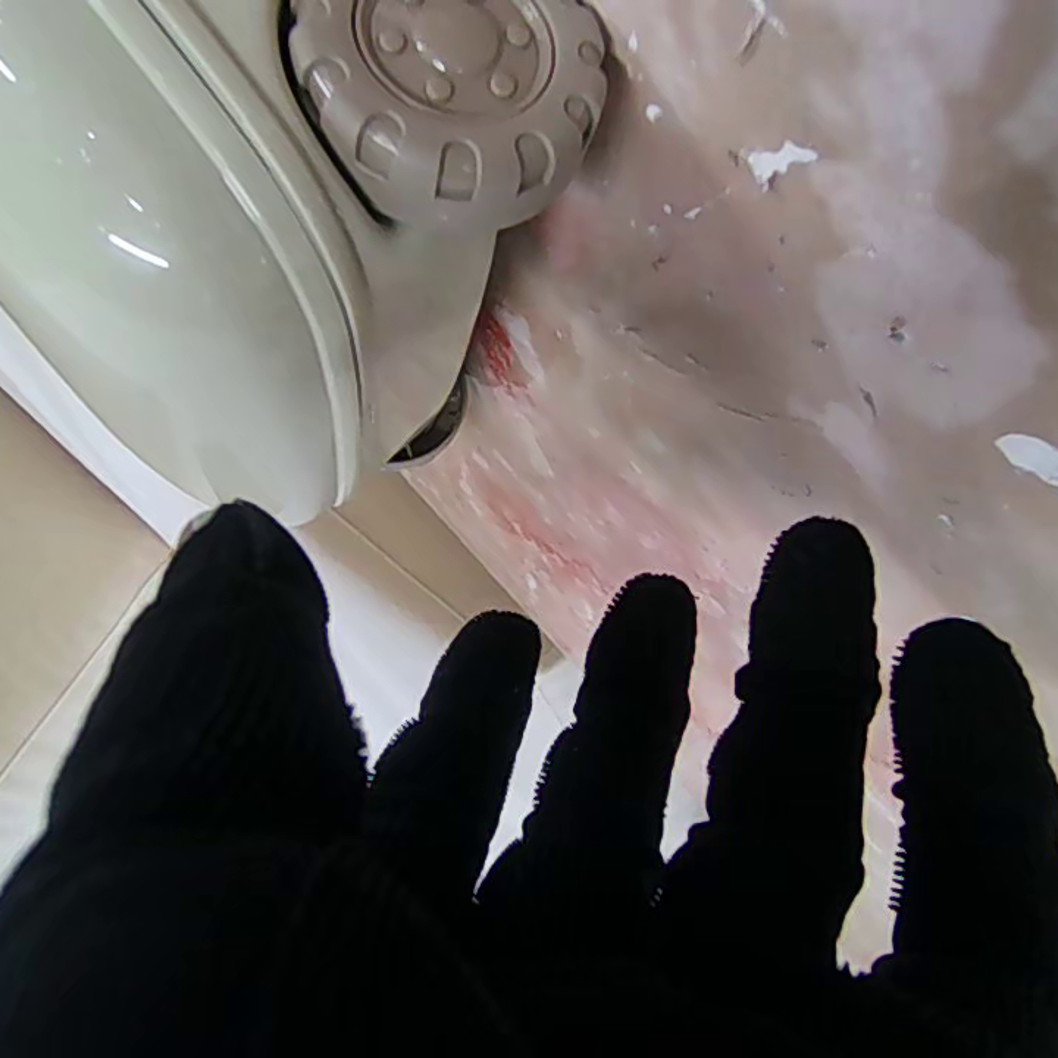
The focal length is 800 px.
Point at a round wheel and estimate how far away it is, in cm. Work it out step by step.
Pixel: (456, 85)
Endpoints: (313, 115), (600, 115)
Apparent size = 600 - 313 = 287 px
Actual size ≈ 5.3 cm
Distance = focal length × actual size / apparent size = 800 × 5.3 / 287 = 14.8 cm
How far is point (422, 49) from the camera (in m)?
0.138
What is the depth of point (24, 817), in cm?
46.4
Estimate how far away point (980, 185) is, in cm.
11.6
